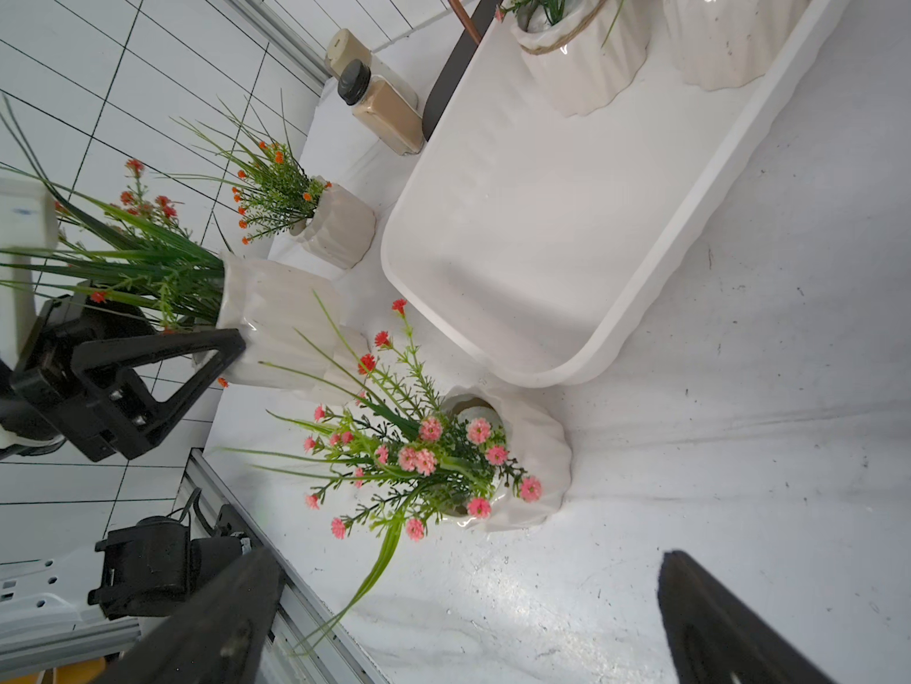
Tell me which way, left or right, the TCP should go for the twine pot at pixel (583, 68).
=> right
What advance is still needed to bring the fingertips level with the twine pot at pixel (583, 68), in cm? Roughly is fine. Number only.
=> 31
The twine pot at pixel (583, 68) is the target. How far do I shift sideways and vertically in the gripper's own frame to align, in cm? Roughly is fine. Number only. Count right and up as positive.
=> 9, 13
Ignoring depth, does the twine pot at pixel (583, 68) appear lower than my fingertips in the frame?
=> no
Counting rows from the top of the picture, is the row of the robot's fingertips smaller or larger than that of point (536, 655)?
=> smaller
